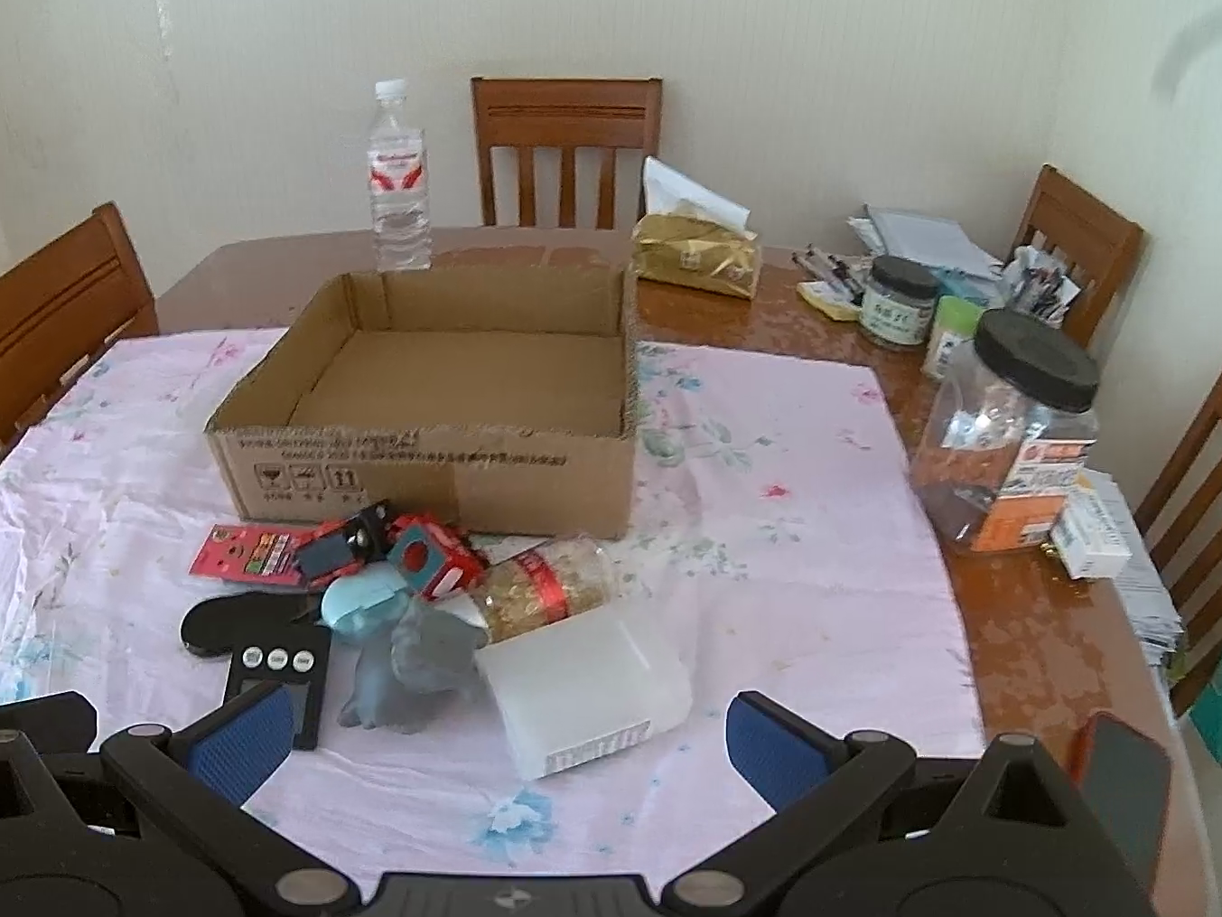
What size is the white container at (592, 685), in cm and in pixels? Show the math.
True span ≈ 8.2 cm
Opposite edges: (502, 716), (675, 655)
Apparent span = √((675 − 502)² + (716 − 655)²) = 183 px
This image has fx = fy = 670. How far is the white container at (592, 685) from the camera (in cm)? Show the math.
Distance = focal length × true span ÷ apparent span = 670 × 8.2 ÷ 183 = 30.0 cm
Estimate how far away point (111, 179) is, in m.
1.350
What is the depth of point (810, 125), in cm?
112.2
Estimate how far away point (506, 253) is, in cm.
72.5
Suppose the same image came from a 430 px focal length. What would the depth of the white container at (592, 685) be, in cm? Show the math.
Distance = focal length × true span ÷ apparent span = 430 × 8.2 ÷ 183 = 19.3 cm
